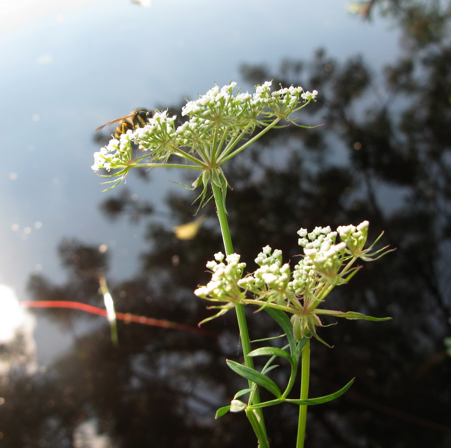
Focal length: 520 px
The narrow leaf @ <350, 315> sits 10 cm from the camera.
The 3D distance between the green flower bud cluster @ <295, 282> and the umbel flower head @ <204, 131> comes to 4 cm.
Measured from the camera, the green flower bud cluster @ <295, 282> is 10 cm away.
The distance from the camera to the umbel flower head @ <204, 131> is 11 cm.
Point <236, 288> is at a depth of 10 cm.
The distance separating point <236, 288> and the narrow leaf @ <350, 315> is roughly 2 cm.
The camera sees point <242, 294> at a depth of 10 cm.
